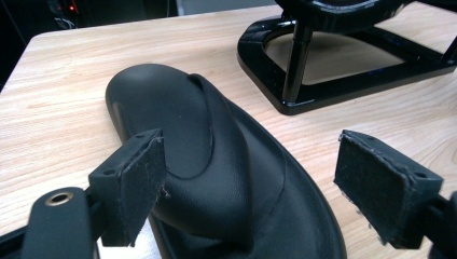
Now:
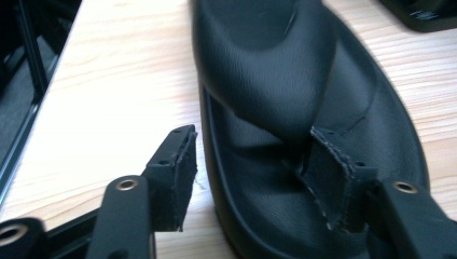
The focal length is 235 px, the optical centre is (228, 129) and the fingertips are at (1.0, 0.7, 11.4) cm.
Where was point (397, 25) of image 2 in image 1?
[275, 109]
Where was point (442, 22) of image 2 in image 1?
[302, 107]
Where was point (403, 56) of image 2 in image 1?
[282, 136]
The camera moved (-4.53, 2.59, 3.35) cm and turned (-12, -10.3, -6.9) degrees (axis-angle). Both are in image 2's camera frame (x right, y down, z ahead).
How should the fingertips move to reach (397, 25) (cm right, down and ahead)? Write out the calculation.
Same point in image 1: (275, 109)
Lens distortion: small
Without the rotation = (275, 109) rotated by (12, 10.3, 6.9) degrees = (330, 64)
Disparity in x = 330 - 397 = -67 px
Pixels from centre = 330 - 228 = 102 px
Depth = (focal length · move right - pixels from centre · move ahead) / disparity = (235 · (-4.53) - 102 · 3.35) / (-67) = (-1064.55 - 341.7) / (-67) = -1406.25 / (-67) = 21.0 cm
Right of the camera ≈ 15.3 cm
Down from the camera ≈ -9.4 cm
From the fingertips = (right, down, depth) - fingertips = (15.3, -9.4, 21.0) - (1.0, 0.7, 11.4) = (14.3, -10.1, 9.6) cm
Between the fingers? no
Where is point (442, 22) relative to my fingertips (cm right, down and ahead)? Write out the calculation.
Same point in image 1: (302, 107)
Lens distortion: small
Without the rotation = (302, 107) rotated by (12, 10.3, 6.9) degrees = (362, 65)
Disparity in x = 362 - 442 = -80 px
Pixels from centre = 362 - 228 = 134 px
Depth = (focal length · move right - pixels from centre · move ahead) / disparity = (235 · (-4.53) - 134 · 3.35) / (-80) = (-1064.55 - 448.9) / (-80) = -1513.45 / (-80) = 18.9 cm
Right of the camera = (x - centre x) · depth / focal length = (442 - 228) · 18.9 / 235 = 17.2 cm
Down from the camera = (y - centre y) · depth / focal length = (22 - 129) · 18.9 / 235 = -8.6 cm
From the fingertips = (right, down, depth) - fingertips = (17.2, -8.6, 18.9) - (1.0, 0.7, 11.4) = (16.2, -9.3, 7.5) cm
Between the fingers? no
